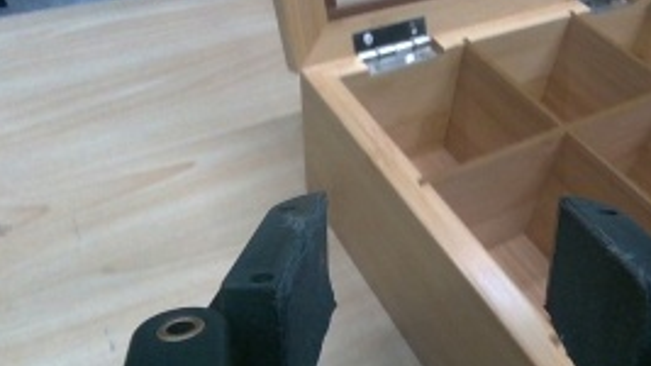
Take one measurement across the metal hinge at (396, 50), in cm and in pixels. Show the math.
Real span ≈ 2.1 cm
Endpoints: (390, 24), (400, 67)
Apparent span = sqrt((400 - 390)^2 + (67 - 24)^2) = 44 px
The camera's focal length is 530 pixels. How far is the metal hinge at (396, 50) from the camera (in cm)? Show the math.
Depth = focal length * real span / apparent span = 530 * 2.1 / 44 = 25.3 cm
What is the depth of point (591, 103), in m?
0.279
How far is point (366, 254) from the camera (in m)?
0.230
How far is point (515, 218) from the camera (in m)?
0.243
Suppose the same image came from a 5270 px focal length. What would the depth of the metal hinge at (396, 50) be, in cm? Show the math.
Depth = focal length * real span / apparent span = 5270 * 2.1 / 44 = 251.5 cm
